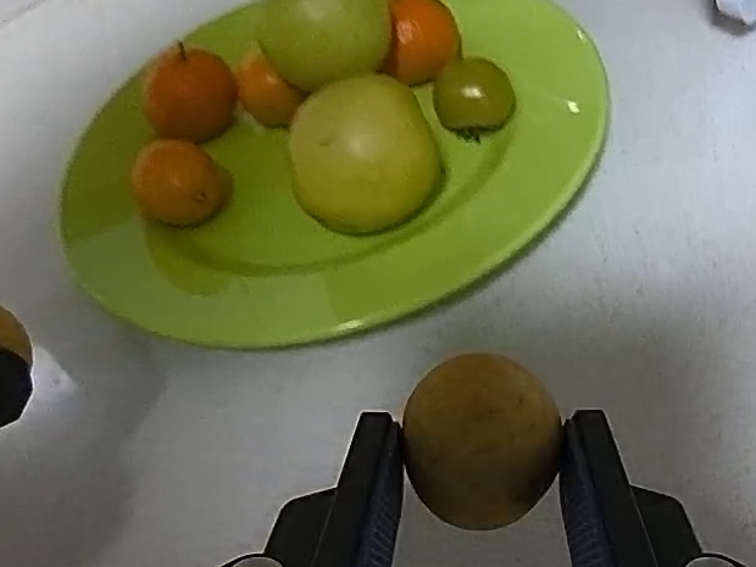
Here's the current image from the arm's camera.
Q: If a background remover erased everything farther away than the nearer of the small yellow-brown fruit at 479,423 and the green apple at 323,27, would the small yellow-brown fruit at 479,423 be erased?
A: no
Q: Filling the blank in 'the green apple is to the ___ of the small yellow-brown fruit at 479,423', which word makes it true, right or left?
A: left
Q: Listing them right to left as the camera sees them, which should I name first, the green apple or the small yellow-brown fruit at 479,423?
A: the small yellow-brown fruit
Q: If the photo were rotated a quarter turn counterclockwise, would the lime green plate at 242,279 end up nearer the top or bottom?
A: bottom
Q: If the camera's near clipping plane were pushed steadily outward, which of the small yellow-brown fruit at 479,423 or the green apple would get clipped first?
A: the small yellow-brown fruit
